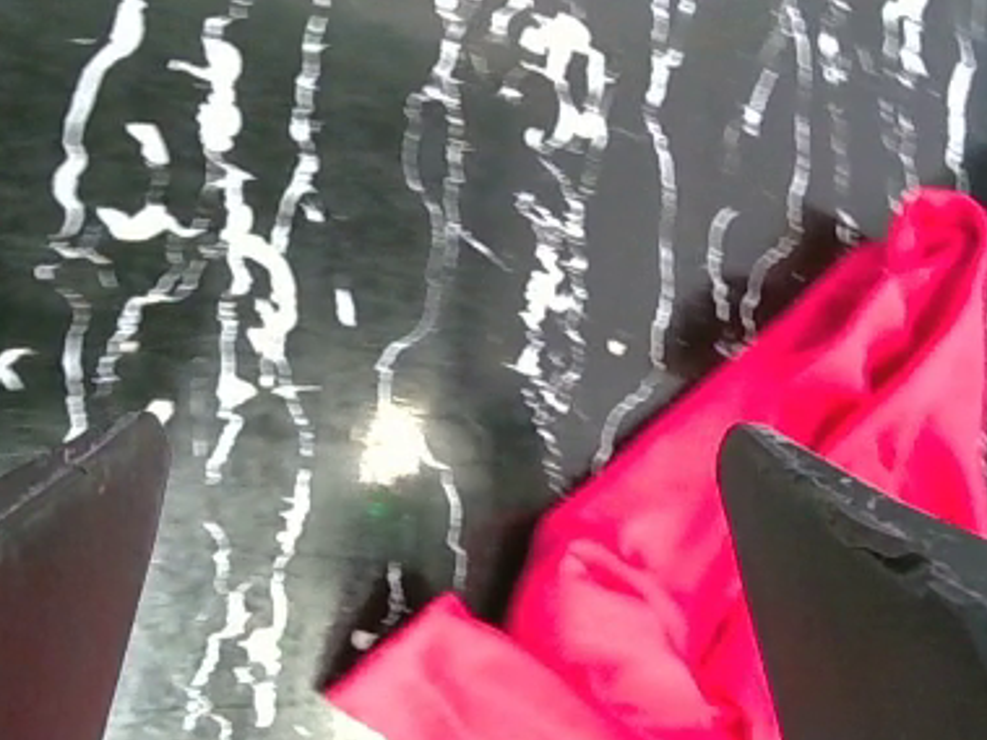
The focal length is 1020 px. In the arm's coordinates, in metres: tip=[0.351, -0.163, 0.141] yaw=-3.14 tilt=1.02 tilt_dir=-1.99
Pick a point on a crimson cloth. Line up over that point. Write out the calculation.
Crimson cloth: at (610, 720)
Where the gripper would land: (159, 401)
Offset right in the image ≈ 0.120 m
Offset up in the image ≈ -0.091 m
Image right, in the arm's axes = (cos(yaw), sin(yaw)) = (cos(-3.14), sin(-3.14)) = (-1.000, -0.002)
Image up, in the arm's axes = (-sin(yaw), cos(yaw)) = (0.002, -1.000)
Move = offset right × image right + offset up × image up = 0.120 × (-1.000, -0.002) + (-0.091) × (0.002, -1.000) = (-0.120, 0.091) m
New position = tip + move = (0.351, -0.163) + (-0.120, 0.091) = (0.231, -0.072) m
Length of the move = √((-0.120)² + 0.091²) = 0.151 m
Lined up already (within 0.02 m)? 0.151 ≥ 0.02, so no
